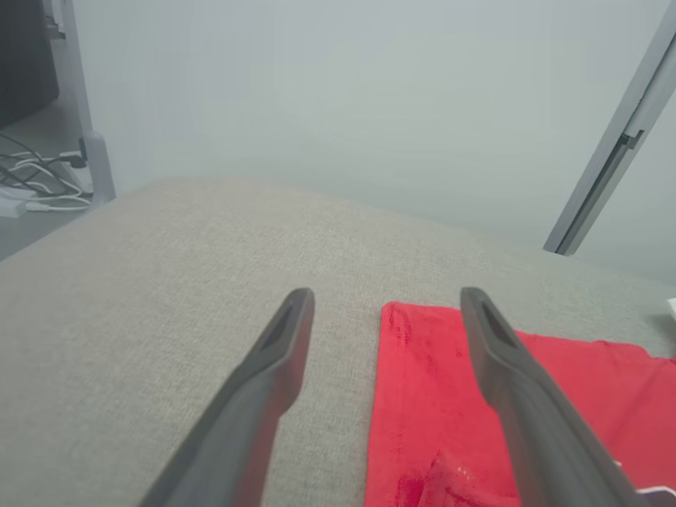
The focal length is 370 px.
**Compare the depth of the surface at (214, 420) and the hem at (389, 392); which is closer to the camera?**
surface at (214, 420)

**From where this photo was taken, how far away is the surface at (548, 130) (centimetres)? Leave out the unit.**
56.8

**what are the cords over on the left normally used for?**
they're normally used to carry power or data to devices.

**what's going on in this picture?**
two grey gripper fingers are held over a beige surface with a piece of bright fabric on it, with pale panels and some cables in the background.

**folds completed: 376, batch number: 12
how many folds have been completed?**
376 folds

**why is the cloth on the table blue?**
it isn't blue, the cloth is red.

